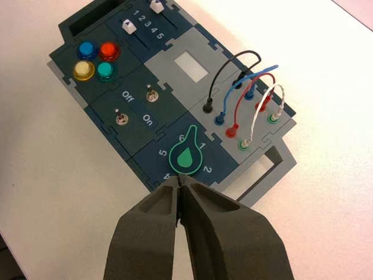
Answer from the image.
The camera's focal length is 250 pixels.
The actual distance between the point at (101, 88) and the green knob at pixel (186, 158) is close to 0.16 meters.
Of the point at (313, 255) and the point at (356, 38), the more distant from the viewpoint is the point at (356, 38).
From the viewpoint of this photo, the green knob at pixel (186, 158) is 0.30 meters away.
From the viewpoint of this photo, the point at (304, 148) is 0.43 meters away.
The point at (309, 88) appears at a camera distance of 0.46 meters.
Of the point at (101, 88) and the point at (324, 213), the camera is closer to the point at (101, 88).
